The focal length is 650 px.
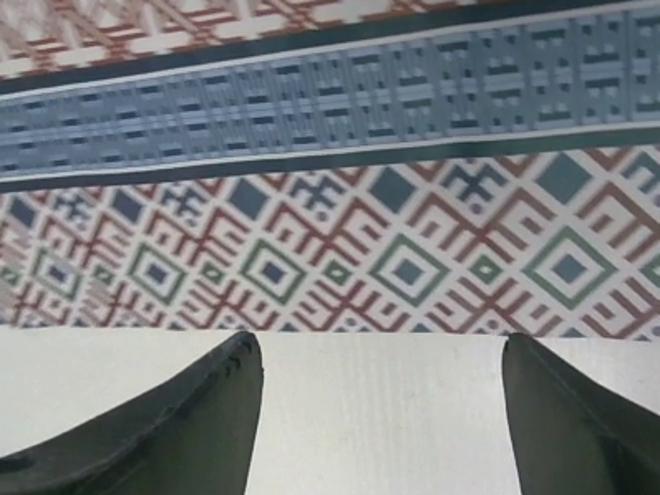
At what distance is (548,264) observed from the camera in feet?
0.759

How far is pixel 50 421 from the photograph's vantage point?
16.16 inches

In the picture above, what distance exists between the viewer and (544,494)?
10.7 centimetres

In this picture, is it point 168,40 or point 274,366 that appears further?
point 274,366

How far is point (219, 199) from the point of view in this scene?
0.892 ft

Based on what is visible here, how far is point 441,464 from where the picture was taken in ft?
1.000

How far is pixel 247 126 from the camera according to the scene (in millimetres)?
250

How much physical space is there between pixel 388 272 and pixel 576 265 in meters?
0.073

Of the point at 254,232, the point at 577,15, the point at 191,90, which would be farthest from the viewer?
the point at 254,232

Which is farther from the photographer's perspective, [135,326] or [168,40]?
[135,326]

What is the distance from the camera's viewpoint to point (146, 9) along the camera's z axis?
0.241 metres

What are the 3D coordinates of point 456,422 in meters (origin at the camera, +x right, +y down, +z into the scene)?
(0.058, 0.080, 0.287)

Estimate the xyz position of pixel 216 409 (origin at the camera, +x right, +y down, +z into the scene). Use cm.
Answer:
(-1.9, 2.8, 11.1)

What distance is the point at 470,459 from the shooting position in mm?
296

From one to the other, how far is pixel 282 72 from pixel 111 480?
18.4 cm

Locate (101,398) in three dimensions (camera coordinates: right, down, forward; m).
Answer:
(-0.130, 0.087, 0.378)

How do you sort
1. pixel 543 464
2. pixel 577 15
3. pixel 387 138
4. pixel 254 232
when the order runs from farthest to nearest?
pixel 254 232 > pixel 387 138 > pixel 577 15 > pixel 543 464

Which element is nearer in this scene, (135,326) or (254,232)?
(254,232)

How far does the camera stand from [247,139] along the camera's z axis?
253mm

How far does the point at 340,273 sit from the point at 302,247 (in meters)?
0.019

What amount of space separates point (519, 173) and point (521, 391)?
10.8 centimetres

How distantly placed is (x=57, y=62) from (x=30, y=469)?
9.01 inches

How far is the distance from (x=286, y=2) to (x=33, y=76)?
120 mm
